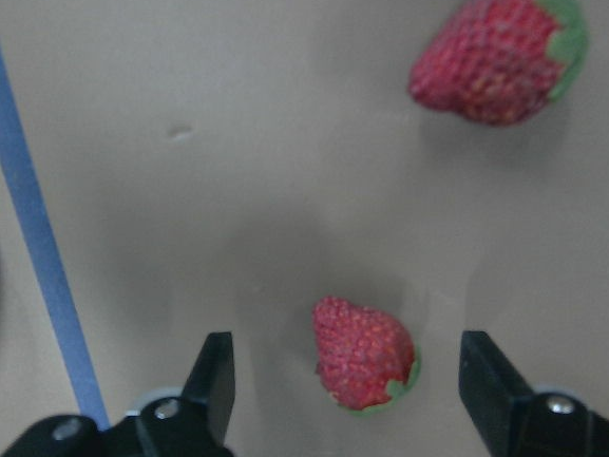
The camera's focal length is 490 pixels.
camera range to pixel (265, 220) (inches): 6.0
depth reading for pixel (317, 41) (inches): 5.2
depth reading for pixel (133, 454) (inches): 3.9
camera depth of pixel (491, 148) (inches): 5.5
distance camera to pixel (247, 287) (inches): 6.4
